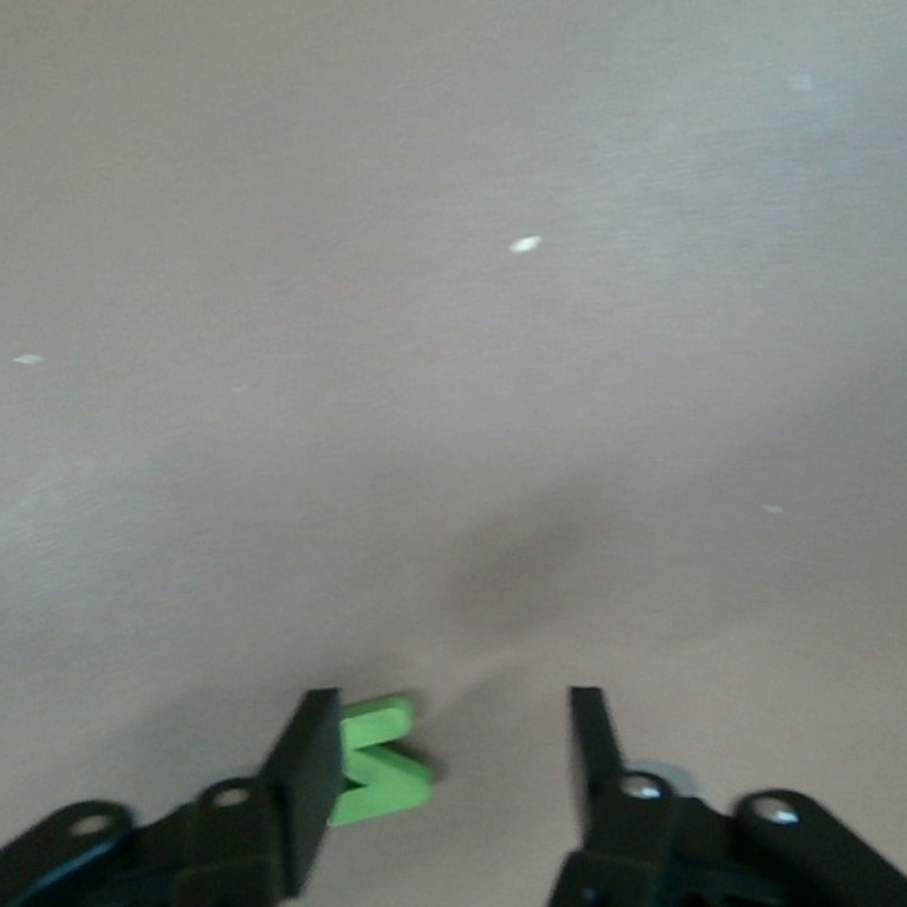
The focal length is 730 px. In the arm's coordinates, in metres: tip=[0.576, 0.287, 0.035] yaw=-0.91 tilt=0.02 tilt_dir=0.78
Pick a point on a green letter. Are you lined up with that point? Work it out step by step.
Green letter: at (378, 762)
Going straight down, the gripper lands at: (460, 657)
Offset right in the image: about -0.023 m
Offset up in the image: about -0.028 m
Image right, in the arm's axes = (cos(yaw), sin(yaw)) = (cos(-0.91), sin(-0.91)) = (0.614, -0.790)
Image up, in the arm's axes = (-sin(yaw), cos(yaw)) = (0.790, 0.614)
Move = offset right * image right + offset up * image up = -0.023 * (0.614, -0.790) + (-0.028) * (0.790, 0.614) = (-0.036, 0.001) m
New position = tip + move = (0.576, 0.287) + (-0.036, 0.001) = (0.540, 0.288) m
Distance to move = sqrt((-0.036)^2 + 0.001^2) = 0.036 m
Lined up (within 0.02 m)? 0.036 >= 0.02, so no
